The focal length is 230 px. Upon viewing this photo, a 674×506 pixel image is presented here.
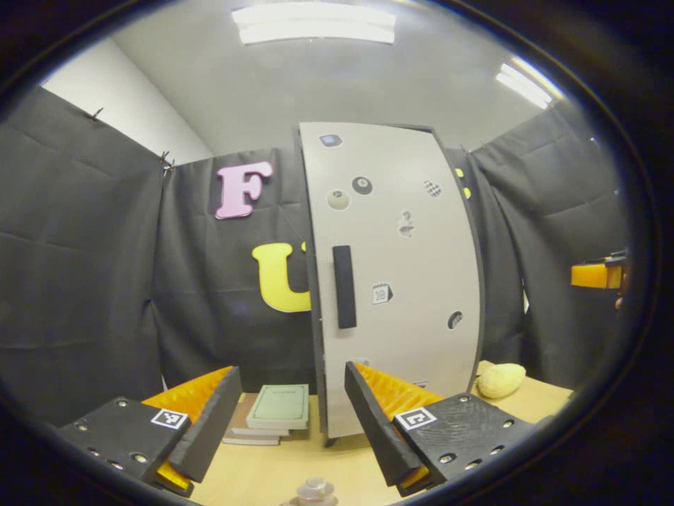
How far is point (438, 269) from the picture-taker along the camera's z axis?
43.3cm

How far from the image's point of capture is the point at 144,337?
0.65 meters

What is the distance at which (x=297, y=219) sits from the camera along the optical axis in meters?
0.98

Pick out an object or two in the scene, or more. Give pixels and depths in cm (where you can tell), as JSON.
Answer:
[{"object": "tabletop", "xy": [281, 468]}, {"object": "cabinet", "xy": [397, 282], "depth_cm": 42.1}, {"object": "bottle", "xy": [314, 491]}]

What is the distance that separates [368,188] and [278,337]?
733 millimetres

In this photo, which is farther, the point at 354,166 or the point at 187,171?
the point at 187,171

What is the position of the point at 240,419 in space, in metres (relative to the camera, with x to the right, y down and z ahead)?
(-0.268, 0.609, 0.477)

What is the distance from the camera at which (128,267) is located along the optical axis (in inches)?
25.91

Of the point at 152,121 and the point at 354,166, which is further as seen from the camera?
the point at 152,121

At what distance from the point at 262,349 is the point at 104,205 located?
100.8 centimetres

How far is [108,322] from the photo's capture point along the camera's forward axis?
0.47 meters

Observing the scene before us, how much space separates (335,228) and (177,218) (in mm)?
955

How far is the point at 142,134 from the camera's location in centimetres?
97.6

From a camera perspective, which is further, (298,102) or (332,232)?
(298,102)

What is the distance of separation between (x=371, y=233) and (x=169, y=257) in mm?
968

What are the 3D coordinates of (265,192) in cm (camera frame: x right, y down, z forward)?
(-34.3, -33.8, 102.1)

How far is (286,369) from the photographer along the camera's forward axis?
2.644 ft

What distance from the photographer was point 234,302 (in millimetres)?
862
